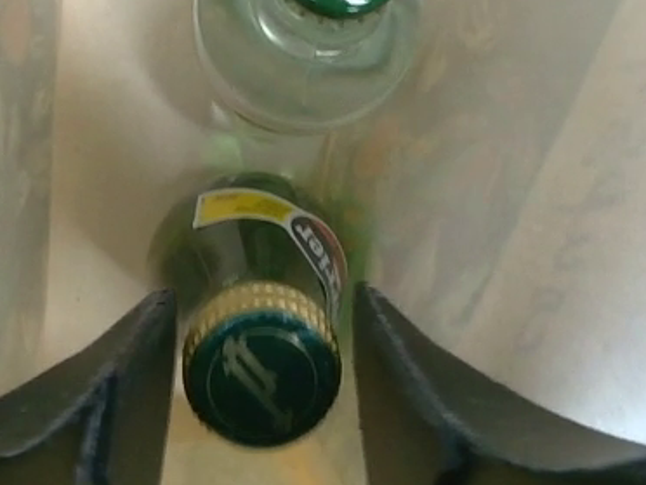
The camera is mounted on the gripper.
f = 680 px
How much distance separates the camera from the point at column 391, row 465? Tell me briefly.
Somewhere near 10.3 centimetres.

Not the pixel distance, the real one: how far is the point at column 131, row 447 from the point at column 296, row 228? Tell me briefly.
Estimated: 9.3 centimetres.

quick check: the point at column 303, row 312 or the point at column 296, row 228 closer to cam? Answer in a sentence.
The point at column 303, row 312 is the nearer one.

What distance separates the point at column 131, row 447 from the camera? Tell me briefly.
Roughly 9.8 centimetres.

Looking at this photo, is the point at column 23, row 471 farther from the camera than the point at column 110, row 294? Return a boolean.
false

Is the point at column 138, row 327 less than 27 centimetres from the camera? Return a boolean.
true

What is the direct line distance between the point at column 138, row 327 and the point at column 303, row 312? Tell me briefly.
Around 2.9 centimetres.

